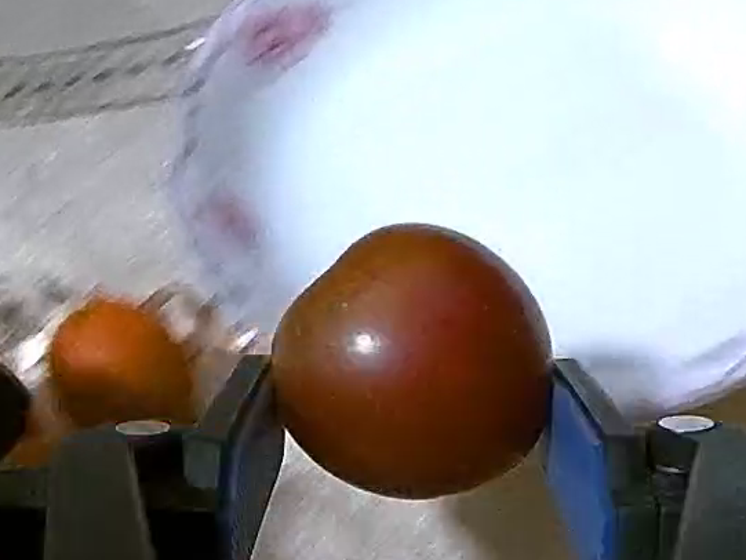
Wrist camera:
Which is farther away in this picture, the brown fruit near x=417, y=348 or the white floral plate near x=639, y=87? white floral plate
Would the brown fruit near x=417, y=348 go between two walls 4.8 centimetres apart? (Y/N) Y
